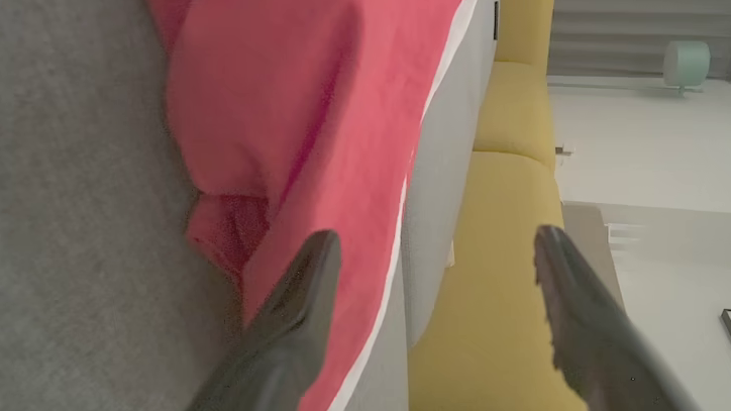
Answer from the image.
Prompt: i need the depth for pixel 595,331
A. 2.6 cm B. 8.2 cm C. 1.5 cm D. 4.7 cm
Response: B

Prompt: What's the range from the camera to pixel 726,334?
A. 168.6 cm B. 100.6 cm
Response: A

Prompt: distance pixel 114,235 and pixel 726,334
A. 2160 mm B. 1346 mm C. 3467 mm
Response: A

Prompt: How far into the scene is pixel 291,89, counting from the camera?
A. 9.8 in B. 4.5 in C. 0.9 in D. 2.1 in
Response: B

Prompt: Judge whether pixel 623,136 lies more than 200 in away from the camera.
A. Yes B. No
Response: B

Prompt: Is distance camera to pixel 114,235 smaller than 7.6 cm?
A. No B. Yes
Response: A

